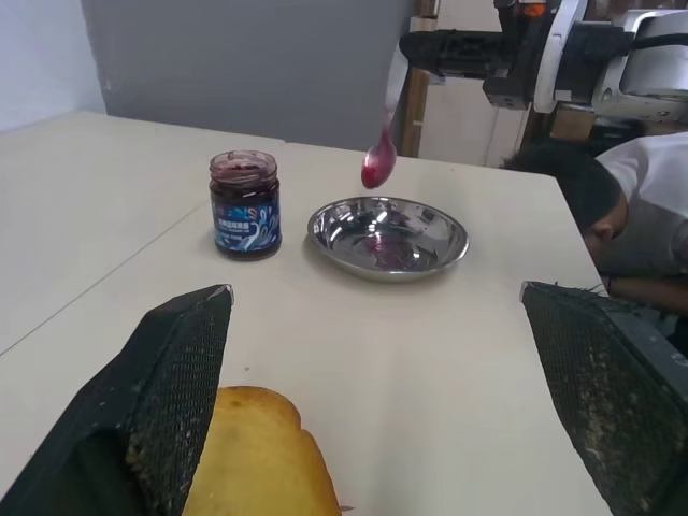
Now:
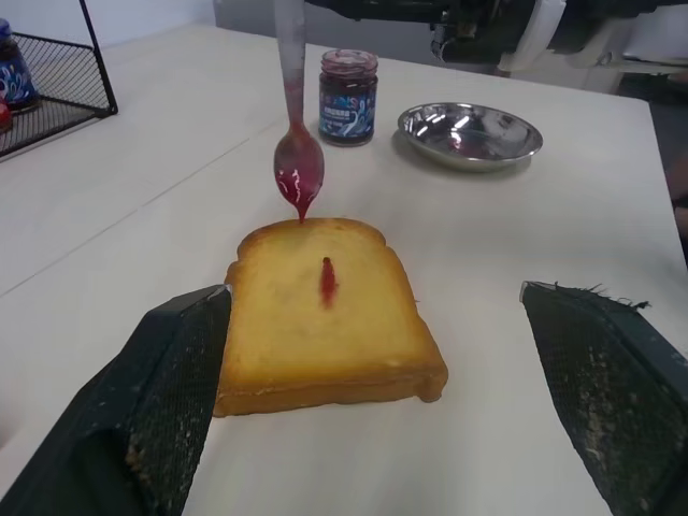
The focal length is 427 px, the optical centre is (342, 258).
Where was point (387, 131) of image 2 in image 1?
[296, 237]
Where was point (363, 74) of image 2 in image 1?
[261, 181]
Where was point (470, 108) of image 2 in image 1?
[386, 201]
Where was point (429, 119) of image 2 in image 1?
[343, 219]
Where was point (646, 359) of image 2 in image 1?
on the gripper
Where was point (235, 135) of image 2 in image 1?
[111, 257]
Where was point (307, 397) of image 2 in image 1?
out of view
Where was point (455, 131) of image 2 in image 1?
[373, 228]
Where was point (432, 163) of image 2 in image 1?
[351, 275]
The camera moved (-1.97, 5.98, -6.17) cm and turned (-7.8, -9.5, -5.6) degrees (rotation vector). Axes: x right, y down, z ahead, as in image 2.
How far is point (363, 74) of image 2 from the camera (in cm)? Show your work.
In image 1: (261, 181)
Lens distortion: small
Without the rotation = (261, 181) rotated by (7.8, 9.5, 5.6) degrees = (342, 117)
Parallax in y = 117 - 74 = 43 px
Pixels from centre = 117 - 258 = -141 px
Depth = (focal length * move down - pixels from centre * move ahead) / parallax = (427 * 5.98 - (-141) * (-6.17)) / 43 = (2553.46 - 869.97) / 43 = 1683.49 / 43 = 39.2 cm
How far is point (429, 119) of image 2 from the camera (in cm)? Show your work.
In image 1: (343, 219)
Lens distortion: small
Without the rotation = (343, 219) rotated by (7.8, 9.5, 5.6) degrees = (422, 162)
Parallax in y = 162 - 119 = 43 px
Pixels from centre = 162 - 258 = -96 px
Depth = (focal length * move down - pixels from centre * move ahead) / parallax = (427 * 5.98 - (-96) * (-6.17)) / 43 = (2553.46 - 592.32) / 43 = 1961.14 / 43 = 45.6 cm
